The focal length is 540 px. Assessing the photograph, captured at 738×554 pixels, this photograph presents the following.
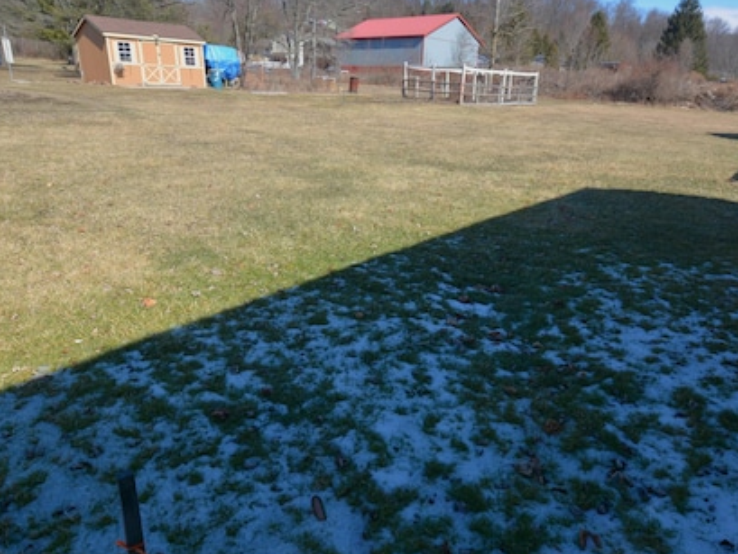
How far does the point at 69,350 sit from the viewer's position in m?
4.37

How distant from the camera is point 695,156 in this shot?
15.7 meters

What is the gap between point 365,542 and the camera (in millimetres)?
2691

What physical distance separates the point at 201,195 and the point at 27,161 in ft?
14.7

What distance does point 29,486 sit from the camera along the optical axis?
301 cm

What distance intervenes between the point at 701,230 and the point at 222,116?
17.0 meters

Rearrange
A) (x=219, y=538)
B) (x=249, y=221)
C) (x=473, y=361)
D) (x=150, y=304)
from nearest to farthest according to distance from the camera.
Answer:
(x=219, y=538), (x=473, y=361), (x=150, y=304), (x=249, y=221)

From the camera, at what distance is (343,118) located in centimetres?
2186

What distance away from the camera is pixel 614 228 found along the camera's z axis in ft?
26.1

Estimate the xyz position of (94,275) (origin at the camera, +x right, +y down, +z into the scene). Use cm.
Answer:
(-288, -1, 578)

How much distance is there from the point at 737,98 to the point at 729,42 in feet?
136

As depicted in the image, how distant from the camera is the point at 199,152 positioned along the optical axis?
12.9m

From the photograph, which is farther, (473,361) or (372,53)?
(372,53)

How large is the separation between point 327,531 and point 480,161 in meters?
11.7

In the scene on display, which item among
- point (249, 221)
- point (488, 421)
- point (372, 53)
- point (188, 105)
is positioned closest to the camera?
point (488, 421)

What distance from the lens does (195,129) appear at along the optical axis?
54.9 feet

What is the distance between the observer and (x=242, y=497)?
2.96m

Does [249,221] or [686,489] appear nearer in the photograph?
[686,489]

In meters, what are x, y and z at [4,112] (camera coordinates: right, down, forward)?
(-11.21, -5.03, 17.16)

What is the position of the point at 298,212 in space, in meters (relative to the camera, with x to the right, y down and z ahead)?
(-1.07, -0.98, 8.32)

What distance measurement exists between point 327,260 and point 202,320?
1.88 meters

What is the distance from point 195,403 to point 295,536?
1.38 m

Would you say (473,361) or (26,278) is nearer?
(473,361)
